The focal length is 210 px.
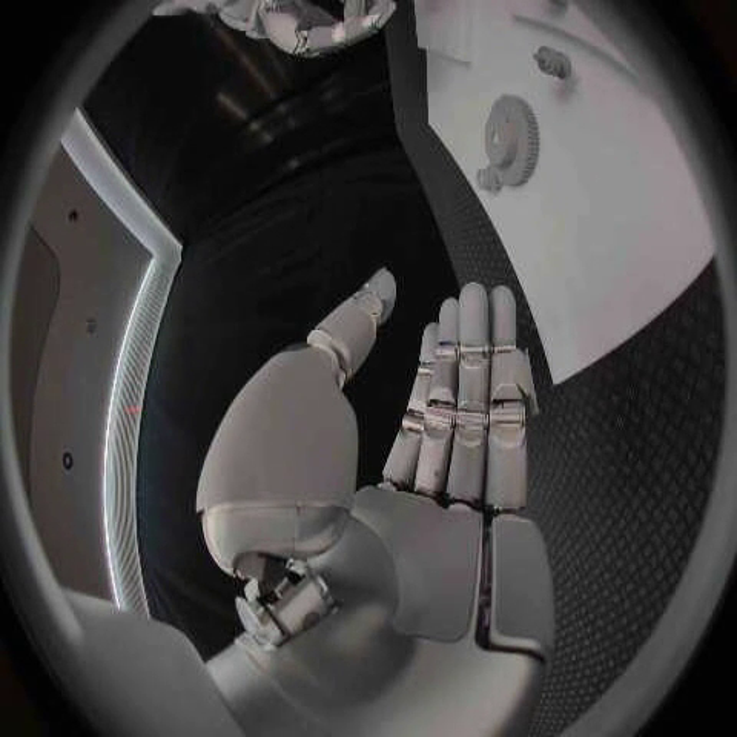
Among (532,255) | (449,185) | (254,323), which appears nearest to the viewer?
(532,255)

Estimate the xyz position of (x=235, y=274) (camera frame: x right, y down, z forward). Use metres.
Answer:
(-0.754, -0.420, 0.962)

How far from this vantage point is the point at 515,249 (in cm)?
15.1

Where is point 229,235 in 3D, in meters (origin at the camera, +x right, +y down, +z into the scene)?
(-0.946, -0.709, 1.084)

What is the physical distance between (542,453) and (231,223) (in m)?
1.737

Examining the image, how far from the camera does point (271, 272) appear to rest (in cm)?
90.7

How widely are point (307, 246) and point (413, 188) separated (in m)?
0.586

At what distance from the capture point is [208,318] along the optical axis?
91.3 centimetres

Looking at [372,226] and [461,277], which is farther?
[372,226]

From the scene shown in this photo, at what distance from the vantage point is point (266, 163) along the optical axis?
3.117 ft

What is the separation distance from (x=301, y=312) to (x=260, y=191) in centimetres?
94.6

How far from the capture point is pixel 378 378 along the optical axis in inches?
26.78

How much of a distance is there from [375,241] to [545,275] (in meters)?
0.833

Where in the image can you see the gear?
[507, 142]

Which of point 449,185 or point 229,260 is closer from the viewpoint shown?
point 449,185

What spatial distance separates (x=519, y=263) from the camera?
150 mm

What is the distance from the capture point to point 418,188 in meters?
0.880

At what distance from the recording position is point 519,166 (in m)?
0.102
